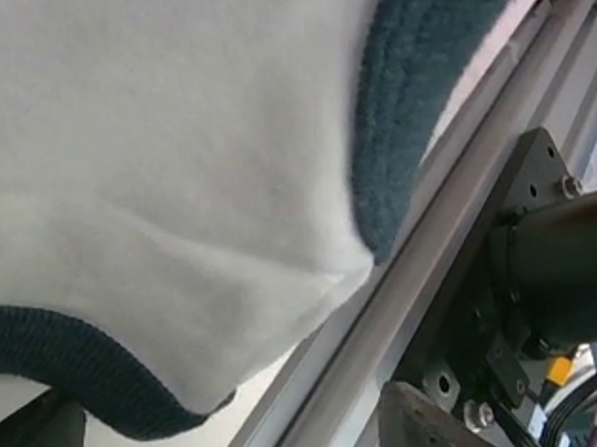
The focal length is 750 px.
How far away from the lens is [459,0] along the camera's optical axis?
0.08 meters

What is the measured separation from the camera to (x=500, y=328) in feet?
1.05

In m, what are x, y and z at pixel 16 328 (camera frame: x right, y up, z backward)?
(-0.040, -0.015, -0.101)

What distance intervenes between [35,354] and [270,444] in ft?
0.42

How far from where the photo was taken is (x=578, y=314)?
308mm

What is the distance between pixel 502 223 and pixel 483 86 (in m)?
0.10

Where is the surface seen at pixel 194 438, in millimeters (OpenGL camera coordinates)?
(-28, -58, -195)

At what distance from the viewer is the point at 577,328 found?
0.31 m

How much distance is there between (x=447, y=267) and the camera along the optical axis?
1.036 feet

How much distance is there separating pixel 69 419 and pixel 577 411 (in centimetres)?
30.2

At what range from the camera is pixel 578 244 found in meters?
0.31

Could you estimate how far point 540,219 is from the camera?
32.7 centimetres

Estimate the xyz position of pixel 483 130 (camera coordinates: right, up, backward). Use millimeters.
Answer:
(93, 46, -397)

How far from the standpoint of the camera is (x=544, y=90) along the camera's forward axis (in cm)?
46.0

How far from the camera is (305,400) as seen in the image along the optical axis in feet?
0.78
